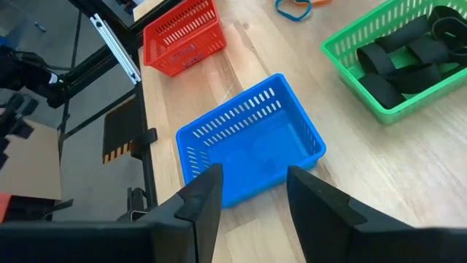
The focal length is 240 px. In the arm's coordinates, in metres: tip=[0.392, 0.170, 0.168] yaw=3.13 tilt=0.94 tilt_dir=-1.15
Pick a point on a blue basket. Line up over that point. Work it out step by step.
Blue basket: at (252, 150)
Spot straight below the gripper: (326, 215)
Offset right in the image ~ -0.079 m
Offset up in the image ~ 0.086 m
Image right, in the arm's axes = (cos(yaw), sin(yaw)) = (cos(3.13), sin(3.13)) = (-1.000, 0.012)
Image up, in the arm's axes = (-sin(yaw), cos(yaw)) = (-0.012, -1.000)
Move = offset right * image right + offset up * image up = -0.079 * (-1.000, 0.012) + 0.086 * (-0.012, -1.000) = (0.078, -0.087) m
Goal = tip + move = (0.392, 0.170) + (0.078, -0.087) = (0.470, 0.083) m
Distance to move = sqrt(0.078**2 + (-0.087)**2) = 0.117 m
Lined up before moving (within 0.02 m)? 0.117 >= 0.02, so no
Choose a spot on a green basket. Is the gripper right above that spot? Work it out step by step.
Green basket: at (394, 66)
Spot straight below the gripper: (326, 215)
Offset right in the image ~ 0.097 m
Offset up in the image ~ 0.146 m
Image right, in the arm's axes = (cos(yaw), sin(yaw)) = (cos(3.13), sin(3.13)) = (-1.000, 0.012)
Image up, in the arm's axes = (-sin(yaw), cos(yaw)) = (-0.012, -1.000)
Move = offset right * image right + offset up * image up = 0.097 * (-1.000, 0.012) + 0.146 * (-0.012, -1.000) = (-0.099, -0.145) m
Goal = tip + move = (0.392, 0.170) + (-0.099, -0.145) = (0.293, 0.025) m
Distance to move = sqrt((-0.099)**2 + (-0.145)**2) = 0.176 m
Lined up (within 0.02 m)? 0.176 >= 0.02, so no
